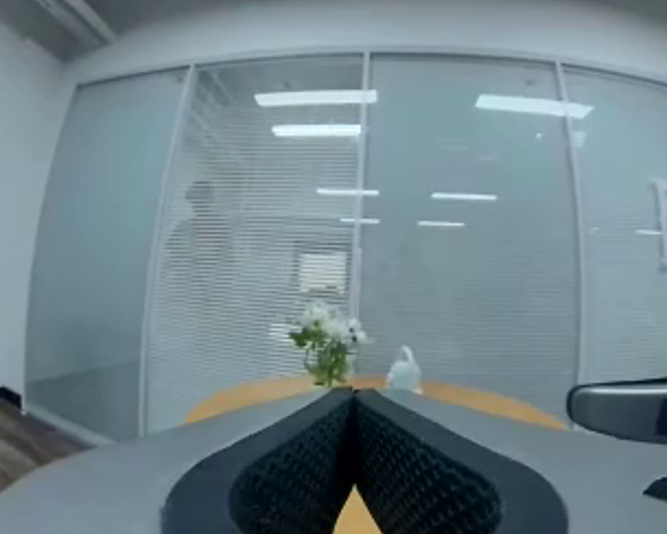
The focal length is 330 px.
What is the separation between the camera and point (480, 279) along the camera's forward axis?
140.1 centimetres

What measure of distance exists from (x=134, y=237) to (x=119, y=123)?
30.91 inches

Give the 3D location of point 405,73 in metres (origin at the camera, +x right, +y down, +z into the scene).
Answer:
(0.376, -1.008, 1.522)

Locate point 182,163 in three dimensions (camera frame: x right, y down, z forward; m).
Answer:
(-0.839, -0.560, 1.680)

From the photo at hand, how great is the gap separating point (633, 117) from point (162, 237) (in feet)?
8.716

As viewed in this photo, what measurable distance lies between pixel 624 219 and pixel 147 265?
2461 millimetres

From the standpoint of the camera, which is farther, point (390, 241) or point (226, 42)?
point (226, 42)

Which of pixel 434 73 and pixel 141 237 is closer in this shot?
pixel 434 73

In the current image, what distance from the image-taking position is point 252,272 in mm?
1565

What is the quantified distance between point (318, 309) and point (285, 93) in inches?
53.51

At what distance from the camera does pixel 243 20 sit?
1690 millimetres

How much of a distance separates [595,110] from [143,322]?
2.658m

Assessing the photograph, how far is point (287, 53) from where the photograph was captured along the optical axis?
1617mm

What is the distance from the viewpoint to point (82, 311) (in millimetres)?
1702

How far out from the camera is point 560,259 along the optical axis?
1345mm

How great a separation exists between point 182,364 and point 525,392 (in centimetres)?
163.7

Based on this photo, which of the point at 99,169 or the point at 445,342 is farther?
the point at 99,169

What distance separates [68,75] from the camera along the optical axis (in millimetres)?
1857

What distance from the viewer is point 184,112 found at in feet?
5.559

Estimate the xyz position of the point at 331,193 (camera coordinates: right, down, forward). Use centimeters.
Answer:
(-1.1, -34.7, 153.6)

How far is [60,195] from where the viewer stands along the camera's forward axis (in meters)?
1.799
